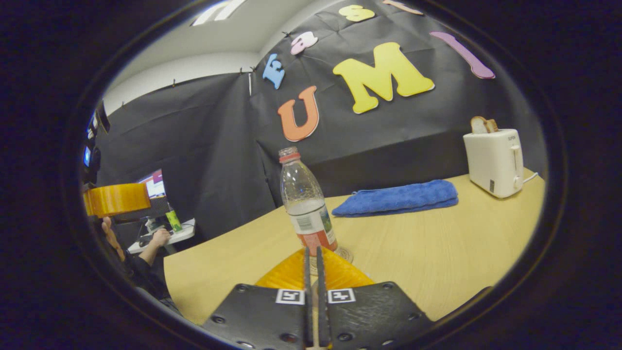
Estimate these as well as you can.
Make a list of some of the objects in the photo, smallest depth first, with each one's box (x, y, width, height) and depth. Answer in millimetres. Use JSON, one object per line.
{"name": "clear plastic bottle", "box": [279, 147, 73, 114], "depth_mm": 216}
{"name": "blue towel", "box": [332, 180, 126, 37], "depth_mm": 316}
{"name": "orange letter U", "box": [277, 86, 42, 56], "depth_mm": 837}

